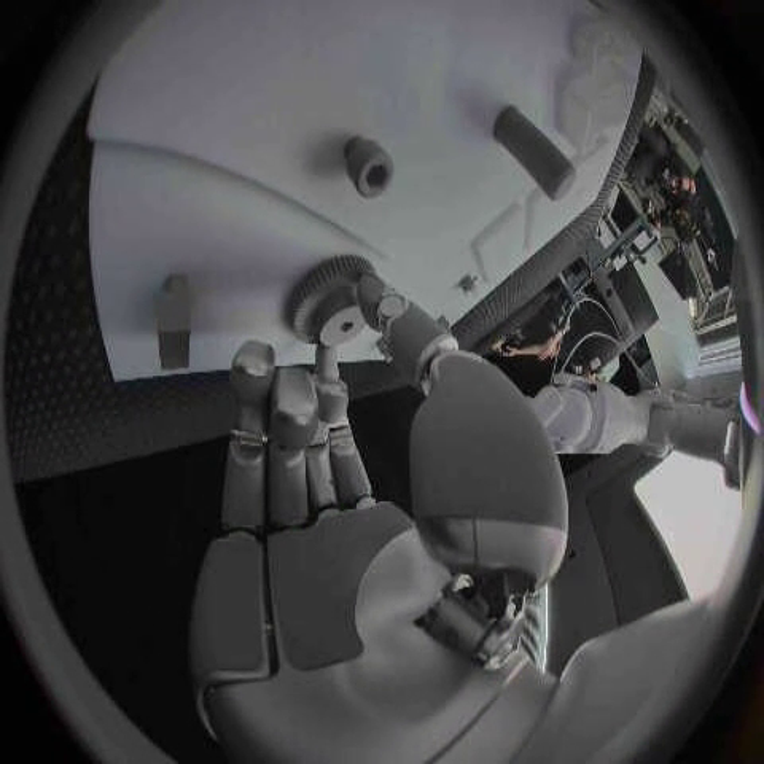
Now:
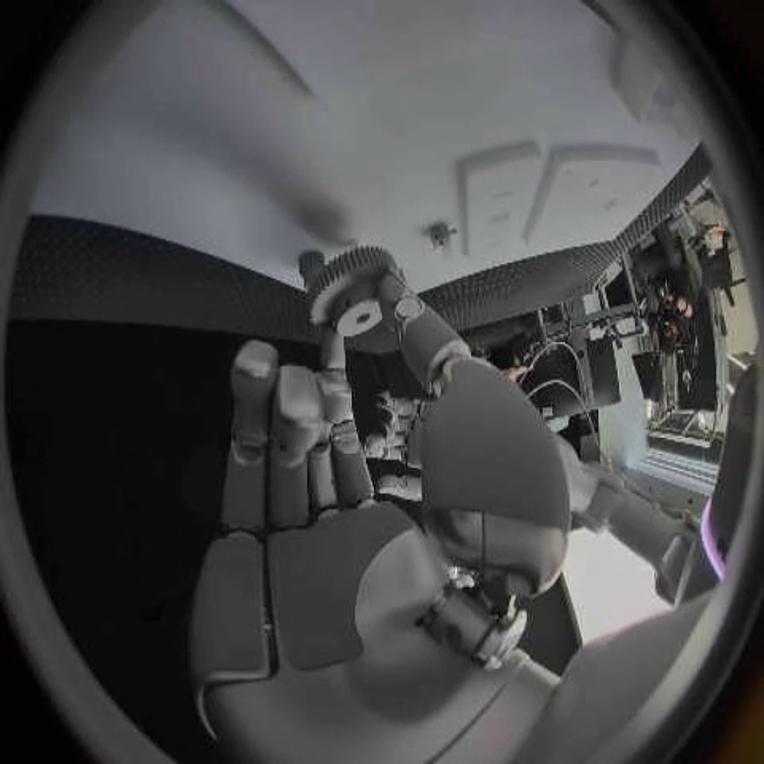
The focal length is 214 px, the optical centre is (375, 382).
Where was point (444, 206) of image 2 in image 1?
[465, 266]
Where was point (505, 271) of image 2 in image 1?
[518, 272]
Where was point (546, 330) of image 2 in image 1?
[571, 285]
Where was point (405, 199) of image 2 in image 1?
[441, 278]
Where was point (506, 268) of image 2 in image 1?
[518, 270]
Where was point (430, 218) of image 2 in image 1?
[457, 277]
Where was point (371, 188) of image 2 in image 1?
[421, 283]
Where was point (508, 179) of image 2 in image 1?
[504, 231]
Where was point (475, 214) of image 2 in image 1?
[487, 260]
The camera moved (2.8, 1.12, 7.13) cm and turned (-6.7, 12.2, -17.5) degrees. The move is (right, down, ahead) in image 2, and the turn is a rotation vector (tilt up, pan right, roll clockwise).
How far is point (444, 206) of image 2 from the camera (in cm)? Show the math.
Match in image 1: (465, 266)
Lens distortion: too large to triangulate
Depth by eye ~ 13.1 cm
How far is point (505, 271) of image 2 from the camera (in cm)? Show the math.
Match in image 1: (518, 272)
Lens distortion: too large to triangulate
Depth by eye ~ 25.6 cm
